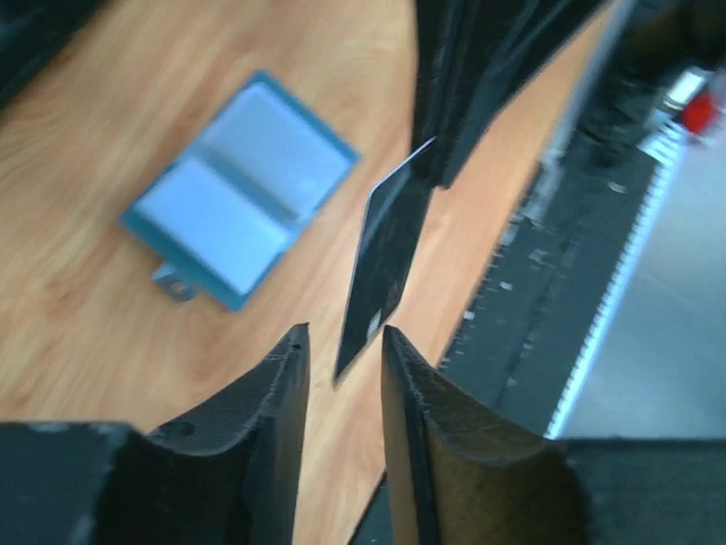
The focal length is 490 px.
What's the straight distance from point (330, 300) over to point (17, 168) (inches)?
9.3in
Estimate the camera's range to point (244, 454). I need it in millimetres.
56mm
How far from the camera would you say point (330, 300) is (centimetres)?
38.4cm
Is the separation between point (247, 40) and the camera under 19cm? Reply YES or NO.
NO
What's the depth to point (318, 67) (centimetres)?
39.2cm
